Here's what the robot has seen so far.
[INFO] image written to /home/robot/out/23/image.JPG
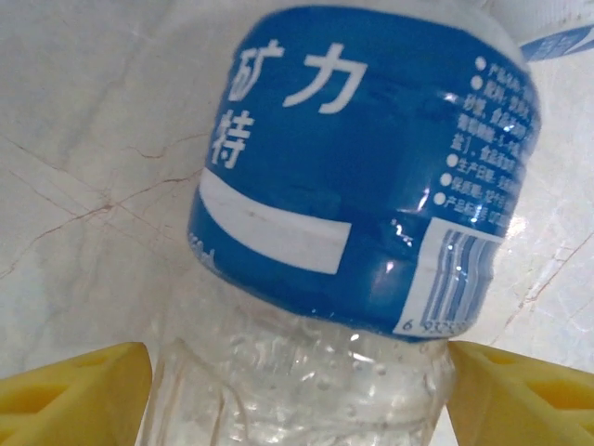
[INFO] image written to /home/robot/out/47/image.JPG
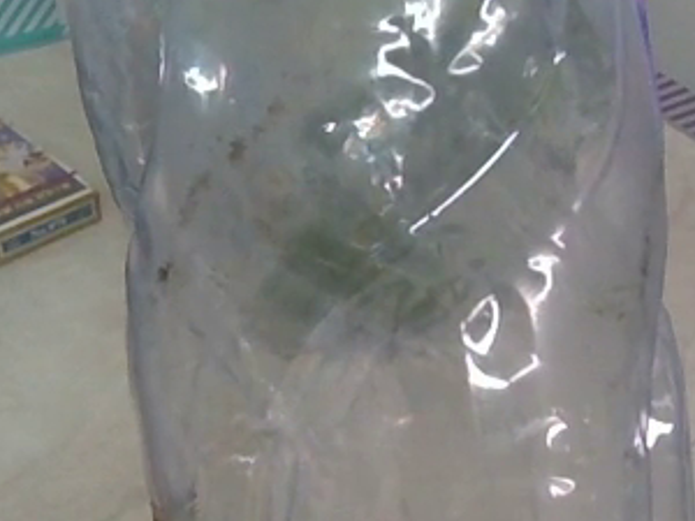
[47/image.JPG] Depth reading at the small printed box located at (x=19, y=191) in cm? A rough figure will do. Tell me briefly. Depth: 46 centimeters.
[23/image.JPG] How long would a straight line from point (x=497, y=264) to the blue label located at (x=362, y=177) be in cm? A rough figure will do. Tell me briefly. Estimated: 9 centimeters.
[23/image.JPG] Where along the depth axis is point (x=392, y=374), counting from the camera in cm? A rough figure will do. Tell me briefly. It's roughly 8 centimeters from the lens.
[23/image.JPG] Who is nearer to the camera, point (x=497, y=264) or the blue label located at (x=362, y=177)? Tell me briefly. Should be the blue label located at (x=362, y=177).
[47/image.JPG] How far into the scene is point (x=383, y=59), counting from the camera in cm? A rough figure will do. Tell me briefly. The camera is 7 centimeters from point (x=383, y=59).
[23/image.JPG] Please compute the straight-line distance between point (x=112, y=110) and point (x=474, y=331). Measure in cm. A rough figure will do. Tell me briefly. Estimated: 13 centimeters.
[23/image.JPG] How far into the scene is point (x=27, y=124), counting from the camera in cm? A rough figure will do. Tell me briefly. 11 centimeters.
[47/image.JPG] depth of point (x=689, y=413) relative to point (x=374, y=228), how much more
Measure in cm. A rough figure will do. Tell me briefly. Around 34 centimeters deeper.
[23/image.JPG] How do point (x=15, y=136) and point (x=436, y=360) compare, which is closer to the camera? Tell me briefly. Point (x=436, y=360), I think.
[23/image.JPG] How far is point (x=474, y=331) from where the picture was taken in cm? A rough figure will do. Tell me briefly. Looks like 12 centimeters.
